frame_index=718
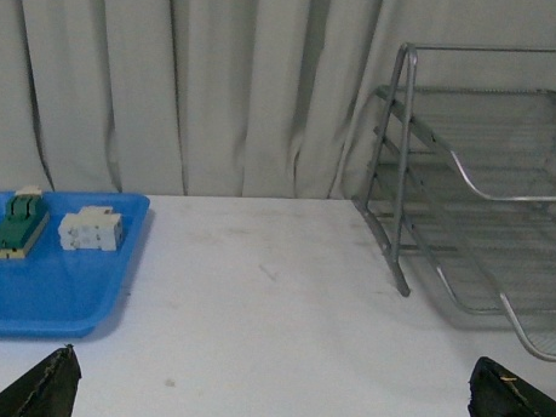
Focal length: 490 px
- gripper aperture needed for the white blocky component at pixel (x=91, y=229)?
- about 8.3 cm
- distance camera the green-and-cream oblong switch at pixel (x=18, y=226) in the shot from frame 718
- about 65.1 cm
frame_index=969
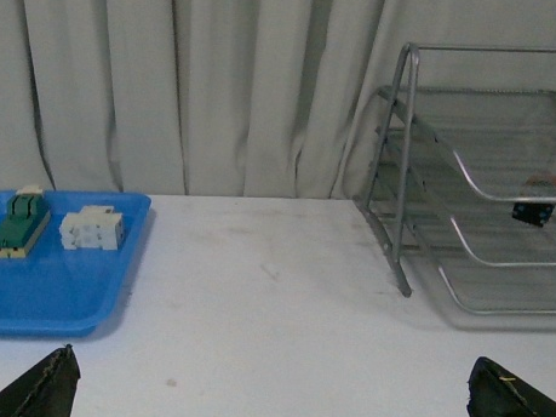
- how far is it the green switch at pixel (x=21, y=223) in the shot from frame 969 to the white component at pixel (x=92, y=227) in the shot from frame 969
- about 10.4 cm
